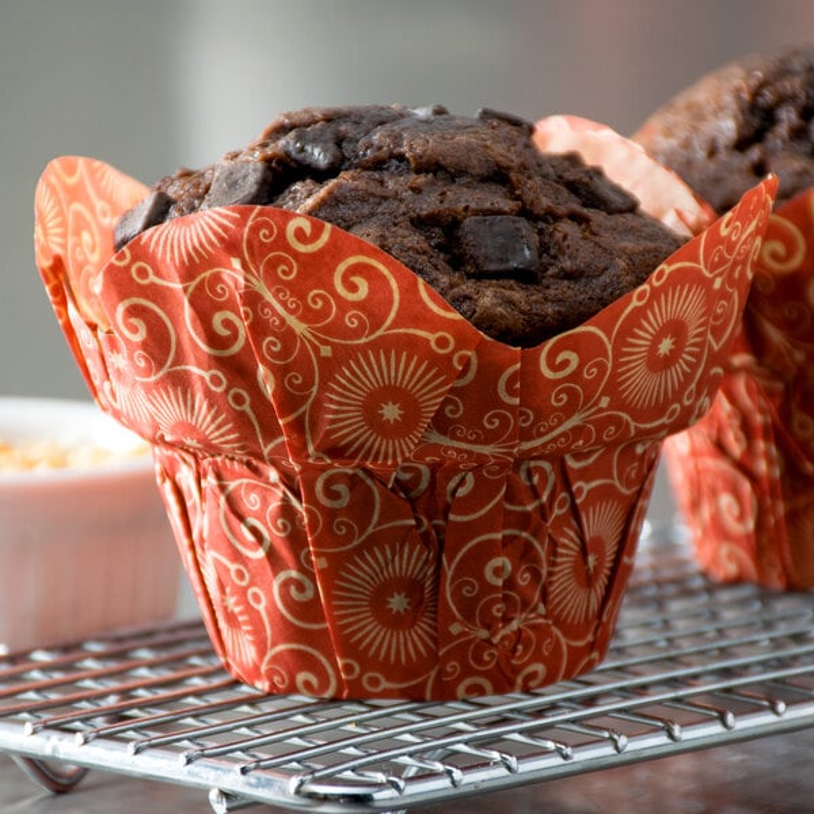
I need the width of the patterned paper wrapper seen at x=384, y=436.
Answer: 8.6 centimeters
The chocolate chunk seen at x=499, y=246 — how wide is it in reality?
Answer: 1.1 centimeters
